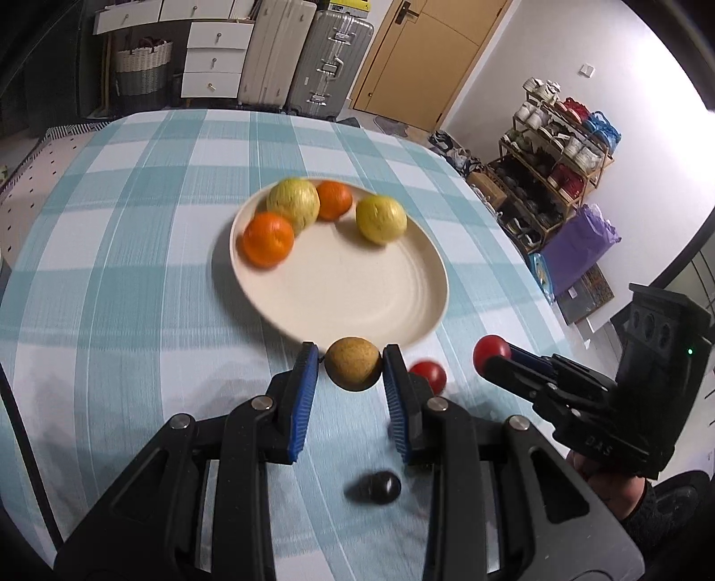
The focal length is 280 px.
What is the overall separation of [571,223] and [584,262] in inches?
9.85

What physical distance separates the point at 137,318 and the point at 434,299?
281 millimetres

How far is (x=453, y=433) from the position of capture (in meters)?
0.062

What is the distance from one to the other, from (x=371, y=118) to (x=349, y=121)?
738mm

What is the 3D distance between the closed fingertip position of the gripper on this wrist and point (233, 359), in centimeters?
11.0

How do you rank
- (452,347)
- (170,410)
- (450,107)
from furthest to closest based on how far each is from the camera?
(450,107)
(452,347)
(170,410)

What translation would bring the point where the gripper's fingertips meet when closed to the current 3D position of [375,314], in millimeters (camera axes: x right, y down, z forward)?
(24, -3, 129)

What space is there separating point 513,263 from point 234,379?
47.3cm

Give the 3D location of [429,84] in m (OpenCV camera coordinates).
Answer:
(0.812, -2.035, 2.232)

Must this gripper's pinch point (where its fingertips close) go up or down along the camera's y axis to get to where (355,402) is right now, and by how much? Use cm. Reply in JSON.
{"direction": "down", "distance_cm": 6.2}

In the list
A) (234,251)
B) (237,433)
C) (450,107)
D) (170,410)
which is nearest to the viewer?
(237,433)

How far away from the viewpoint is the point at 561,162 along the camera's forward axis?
1.291 m

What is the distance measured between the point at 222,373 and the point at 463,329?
0.829 ft

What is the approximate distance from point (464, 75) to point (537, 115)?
134.4 cm

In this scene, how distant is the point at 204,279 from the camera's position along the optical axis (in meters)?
0.218

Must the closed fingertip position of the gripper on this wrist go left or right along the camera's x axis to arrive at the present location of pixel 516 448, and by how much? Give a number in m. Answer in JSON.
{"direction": "right", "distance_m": 0.045}

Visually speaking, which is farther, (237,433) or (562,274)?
(562,274)

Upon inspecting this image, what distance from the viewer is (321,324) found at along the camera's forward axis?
0.233 meters

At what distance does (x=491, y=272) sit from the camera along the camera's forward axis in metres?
0.390

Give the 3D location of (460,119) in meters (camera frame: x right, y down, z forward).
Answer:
(1.195, -1.767, 2.461)

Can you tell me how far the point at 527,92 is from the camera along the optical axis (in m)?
1.348

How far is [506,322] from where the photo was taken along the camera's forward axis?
33.3 centimetres

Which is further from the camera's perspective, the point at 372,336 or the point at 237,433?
the point at 372,336

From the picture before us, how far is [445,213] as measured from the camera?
44.3 cm

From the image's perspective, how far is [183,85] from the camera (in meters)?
1.194

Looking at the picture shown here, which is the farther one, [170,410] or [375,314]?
[375,314]

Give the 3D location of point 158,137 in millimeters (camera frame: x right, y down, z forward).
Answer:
(-306, -228, 313)
